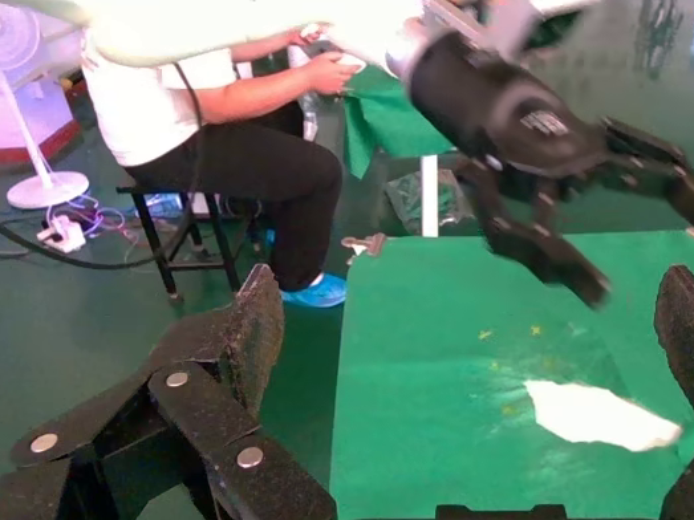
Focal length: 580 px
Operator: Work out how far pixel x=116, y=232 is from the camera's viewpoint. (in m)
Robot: 2.47 meters
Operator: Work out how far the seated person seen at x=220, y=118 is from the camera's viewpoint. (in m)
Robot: 1.39 meters
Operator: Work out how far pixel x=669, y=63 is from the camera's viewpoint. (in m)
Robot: 3.39 meters
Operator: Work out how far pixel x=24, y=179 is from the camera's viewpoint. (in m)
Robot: 2.91 meters
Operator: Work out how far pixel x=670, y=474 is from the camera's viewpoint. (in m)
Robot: 0.54 meters
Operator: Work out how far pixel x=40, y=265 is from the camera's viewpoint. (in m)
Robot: 2.35 meters
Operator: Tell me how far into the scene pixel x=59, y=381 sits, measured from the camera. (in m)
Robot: 1.84 meters
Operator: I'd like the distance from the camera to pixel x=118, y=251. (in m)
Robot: 2.34 meters
